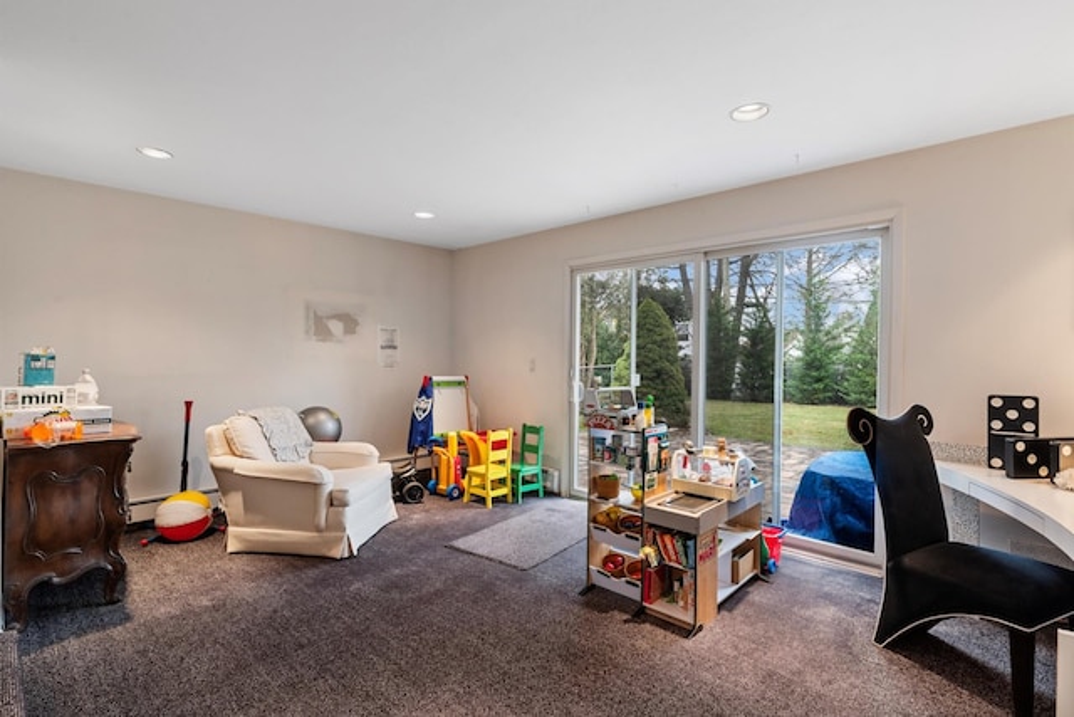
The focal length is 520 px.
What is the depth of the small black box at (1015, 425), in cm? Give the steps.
Edges: (1004, 394), (1004, 469)
True size ≈ 36.1 cm
Size in the image = 469 - 394 = 75 px
Depth = focal length * true size / size in the image = 520 * 36.1 / 75 = 250.3 cm
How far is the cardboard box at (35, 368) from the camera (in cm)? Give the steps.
Edges: (37, 350), (37, 386)
True size ≈ 20.0 cm
Size in the image = 386 - 350 = 36 px
Depth = focal length * true size / size in the image = 520 * 20.0 / 36 = 288.9 cm
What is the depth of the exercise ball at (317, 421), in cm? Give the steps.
Edges: (301, 421), (342, 421)
True size ≈ 33.1 cm
Size in the image = 342 - 301 = 41 px
Depth = focal length * true size / size in the image = 520 * 33.1 / 41 = 419.8 cm
